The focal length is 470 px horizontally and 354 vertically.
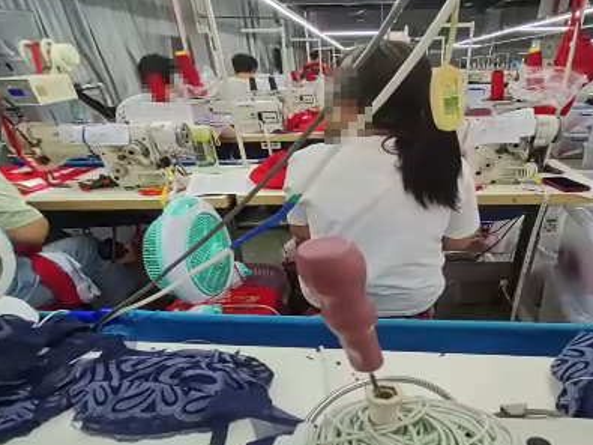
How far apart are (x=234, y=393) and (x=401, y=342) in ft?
0.90

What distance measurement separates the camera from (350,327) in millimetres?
144

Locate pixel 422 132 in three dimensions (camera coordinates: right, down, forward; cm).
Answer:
(24.5, -22.2, 96.6)

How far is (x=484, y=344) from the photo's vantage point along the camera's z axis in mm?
636

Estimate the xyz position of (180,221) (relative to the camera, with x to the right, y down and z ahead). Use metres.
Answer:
(-0.266, 0.006, 1.173)

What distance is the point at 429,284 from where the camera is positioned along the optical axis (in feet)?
3.53

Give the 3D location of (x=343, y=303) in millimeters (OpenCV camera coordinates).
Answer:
(14, 32, 138)

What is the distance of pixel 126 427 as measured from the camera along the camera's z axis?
0.46 metres

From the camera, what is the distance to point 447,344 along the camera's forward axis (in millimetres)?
637

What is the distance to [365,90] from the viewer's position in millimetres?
967

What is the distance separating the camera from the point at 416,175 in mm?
958

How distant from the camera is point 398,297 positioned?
1.06m

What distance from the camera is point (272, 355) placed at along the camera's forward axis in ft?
1.88
